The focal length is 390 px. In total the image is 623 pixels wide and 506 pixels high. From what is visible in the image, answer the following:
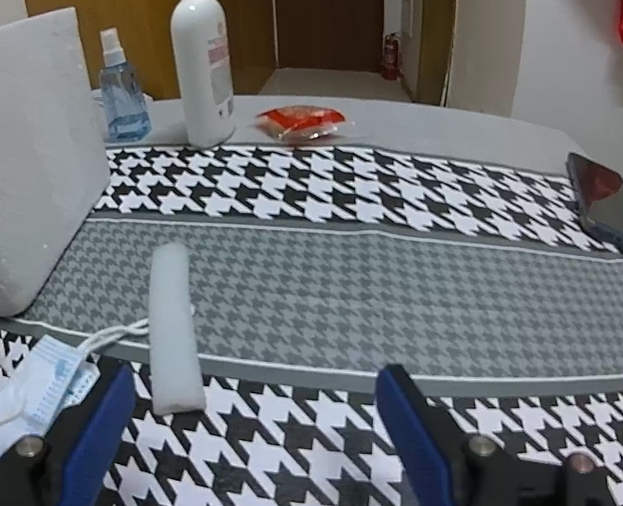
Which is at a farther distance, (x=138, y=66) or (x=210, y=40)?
(x=138, y=66)

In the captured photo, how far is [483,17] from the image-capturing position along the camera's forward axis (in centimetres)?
126.1

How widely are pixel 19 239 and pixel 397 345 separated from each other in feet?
0.693

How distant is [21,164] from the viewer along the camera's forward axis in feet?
0.539

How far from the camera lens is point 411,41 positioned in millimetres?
2706

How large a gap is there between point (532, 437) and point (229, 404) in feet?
0.464

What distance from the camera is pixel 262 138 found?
14.40 inches

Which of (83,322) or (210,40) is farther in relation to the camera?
(210,40)

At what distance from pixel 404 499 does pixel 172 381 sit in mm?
110

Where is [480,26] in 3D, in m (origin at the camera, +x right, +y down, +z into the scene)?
(0.747, -0.946, 1.303)

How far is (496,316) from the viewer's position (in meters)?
0.197

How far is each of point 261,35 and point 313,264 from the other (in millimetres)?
3245

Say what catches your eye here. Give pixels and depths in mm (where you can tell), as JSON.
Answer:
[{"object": "phone", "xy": [607, 209]}, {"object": "white foam stick", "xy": [174, 328], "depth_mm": 175}]

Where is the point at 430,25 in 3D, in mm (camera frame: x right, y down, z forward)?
(879, -1569, 2251)

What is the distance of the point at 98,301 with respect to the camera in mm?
197

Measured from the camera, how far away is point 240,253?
232 mm

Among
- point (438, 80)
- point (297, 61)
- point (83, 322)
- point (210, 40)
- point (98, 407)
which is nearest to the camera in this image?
point (98, 407)

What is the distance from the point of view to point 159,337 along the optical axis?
0.170 metres
